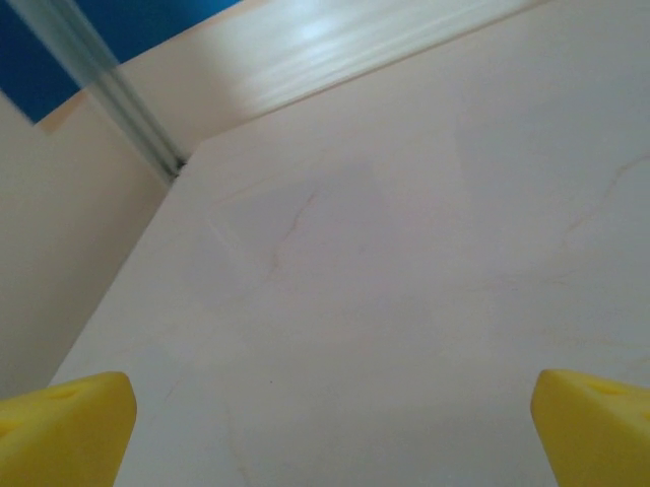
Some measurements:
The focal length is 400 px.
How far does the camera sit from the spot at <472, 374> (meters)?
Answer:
0.173
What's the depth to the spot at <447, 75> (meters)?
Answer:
0.391
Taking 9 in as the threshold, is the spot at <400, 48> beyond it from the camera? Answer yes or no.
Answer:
yes
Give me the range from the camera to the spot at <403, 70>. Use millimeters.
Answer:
446
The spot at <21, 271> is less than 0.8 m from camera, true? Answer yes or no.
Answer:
yes
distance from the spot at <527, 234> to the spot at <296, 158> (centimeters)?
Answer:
24.4
